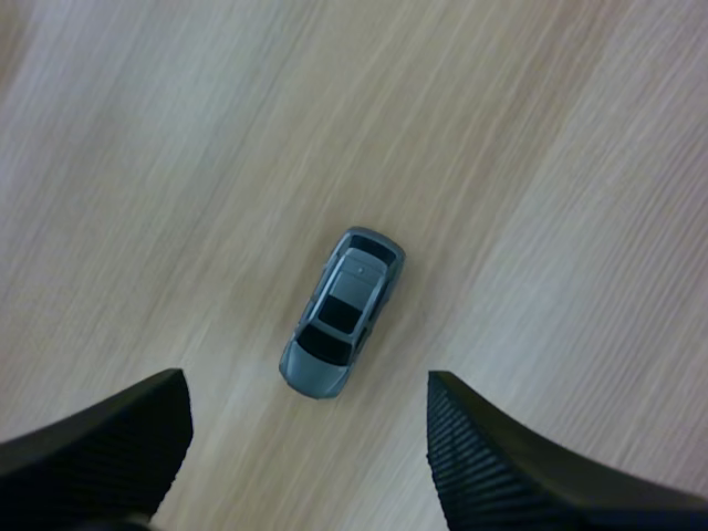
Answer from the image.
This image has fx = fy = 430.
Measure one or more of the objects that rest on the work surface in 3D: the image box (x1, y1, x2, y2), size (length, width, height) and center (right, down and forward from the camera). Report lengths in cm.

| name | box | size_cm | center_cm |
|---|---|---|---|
| gray toy car | [280, 227, 405, 398] | [6.6, 2.6, 2.2] | [-0.5, 1.8, 16.4] |

